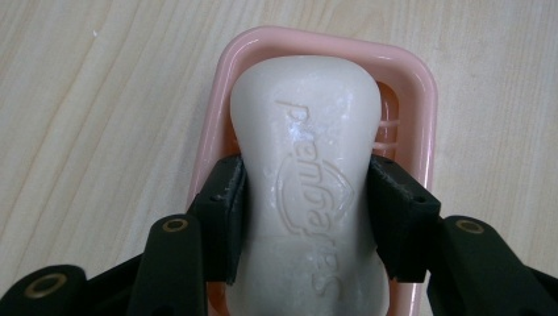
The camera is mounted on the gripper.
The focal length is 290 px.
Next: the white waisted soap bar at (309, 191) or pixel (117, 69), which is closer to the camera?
The white waisted soap bar at (309, 191)
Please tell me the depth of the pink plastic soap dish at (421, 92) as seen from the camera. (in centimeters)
10.6 cm
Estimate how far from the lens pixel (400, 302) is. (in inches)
3.8 in
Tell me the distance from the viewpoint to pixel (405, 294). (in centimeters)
9.6 cm
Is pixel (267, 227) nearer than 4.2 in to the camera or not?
Yes
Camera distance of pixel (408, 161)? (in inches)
4.2 in
